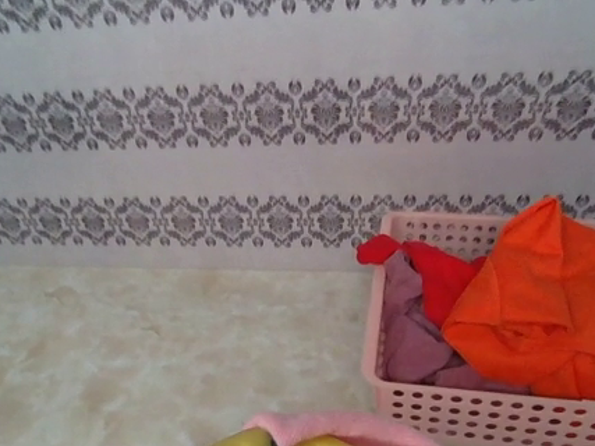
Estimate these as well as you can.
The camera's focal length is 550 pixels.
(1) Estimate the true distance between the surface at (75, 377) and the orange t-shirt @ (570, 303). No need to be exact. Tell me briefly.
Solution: Estimated: 19 inches.
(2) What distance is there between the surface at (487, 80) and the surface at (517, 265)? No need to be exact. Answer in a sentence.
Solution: The distance is about 7 inches.
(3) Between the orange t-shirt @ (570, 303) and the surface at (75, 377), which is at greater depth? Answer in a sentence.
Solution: That would be the surface at (75, 377).
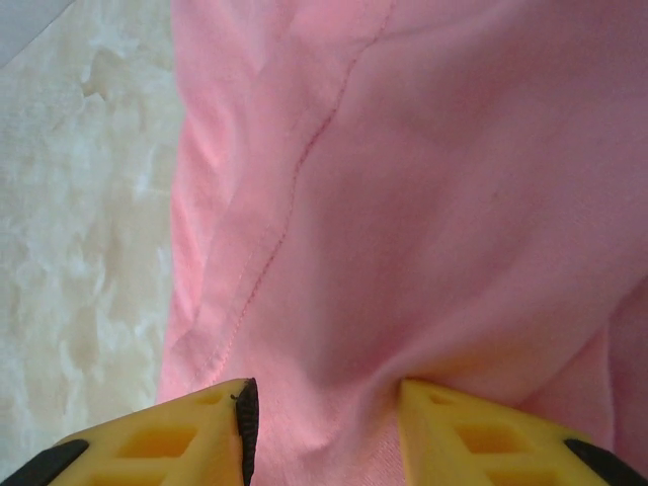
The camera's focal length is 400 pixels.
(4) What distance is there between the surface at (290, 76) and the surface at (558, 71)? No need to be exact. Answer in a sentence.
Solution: The distance is about 3 inches.
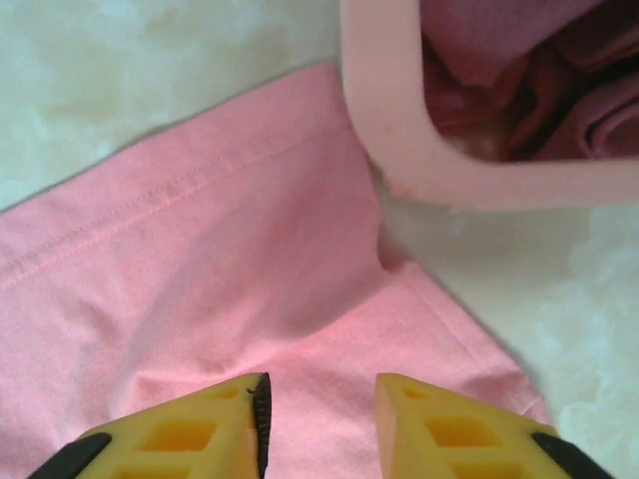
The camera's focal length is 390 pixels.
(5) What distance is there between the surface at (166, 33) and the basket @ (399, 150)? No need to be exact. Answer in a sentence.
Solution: The distance is about 5 inches.
